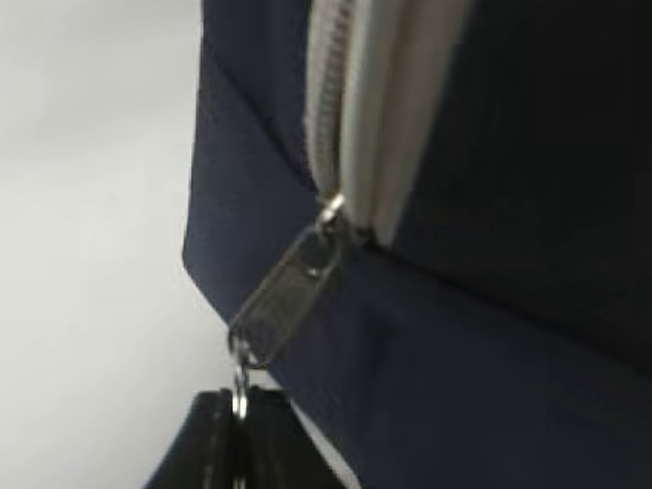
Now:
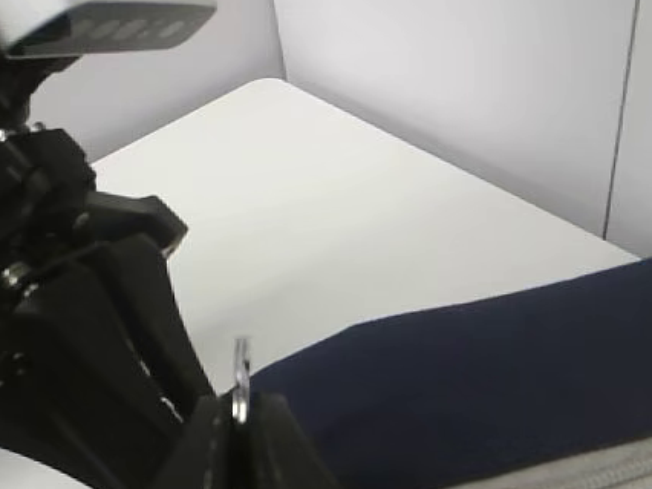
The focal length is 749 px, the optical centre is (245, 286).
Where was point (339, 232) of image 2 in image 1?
out of view
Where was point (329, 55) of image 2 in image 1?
out of view
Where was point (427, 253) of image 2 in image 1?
out of view
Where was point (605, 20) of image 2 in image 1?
out of view
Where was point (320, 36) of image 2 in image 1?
out of view
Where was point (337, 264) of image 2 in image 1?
out of view
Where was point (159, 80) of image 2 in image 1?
out of view
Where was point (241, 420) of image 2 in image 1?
on the gripper
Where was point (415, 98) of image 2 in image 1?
out of view
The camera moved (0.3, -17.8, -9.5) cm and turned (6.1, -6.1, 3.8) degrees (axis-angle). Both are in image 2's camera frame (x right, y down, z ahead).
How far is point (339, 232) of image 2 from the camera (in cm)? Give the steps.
Same point in image 1: out of view, so can't triangulate
Depth ≈ 60.1 cm
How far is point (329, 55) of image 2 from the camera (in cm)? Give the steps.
Same point in image 1: out of view, so can't triangulate
Depth ≈ 75.8 cm
